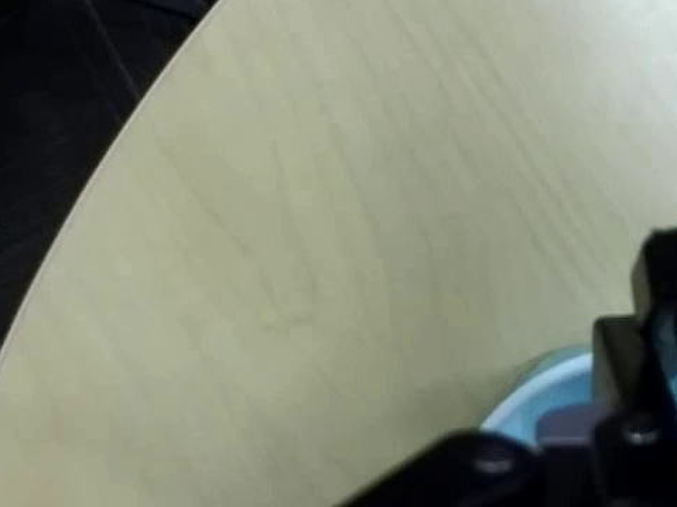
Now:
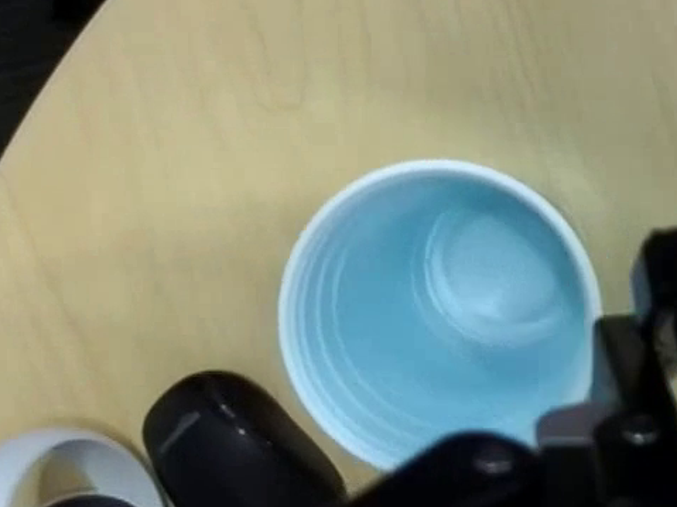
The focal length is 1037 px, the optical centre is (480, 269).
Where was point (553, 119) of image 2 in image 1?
[604, 254]
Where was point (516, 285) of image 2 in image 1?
hidden
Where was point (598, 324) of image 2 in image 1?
on the gripper
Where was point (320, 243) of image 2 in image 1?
hidden
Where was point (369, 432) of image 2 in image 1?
out of view
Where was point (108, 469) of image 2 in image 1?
out of view
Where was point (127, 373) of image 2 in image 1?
out of view
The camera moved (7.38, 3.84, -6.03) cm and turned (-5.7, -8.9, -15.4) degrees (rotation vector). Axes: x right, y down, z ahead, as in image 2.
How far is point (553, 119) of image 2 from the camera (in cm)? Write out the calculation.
Match in image 1: (604, 254)
Lens distortion: small
Corrected for the turn = (604, 254) rotated by (5.7, 8.9, 15.4) degrees = (785, 206)
Disparity in x = 785 - 553 = 232 px
Pixels from centre = 785 - 480 = 305 px
Depth = (focal length * move right - pixels from centre * move ahead) / disparity = (1037 * 7.38 - 305 * (-6.03)) / 232 = (7653.06 - (-1839.15)) / 232 = 9492.21 / 232 = 40.9 cm
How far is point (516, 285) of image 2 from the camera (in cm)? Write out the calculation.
Match in image 1: hidden, so can't triangulate
Depth ≈ 40.5 cm
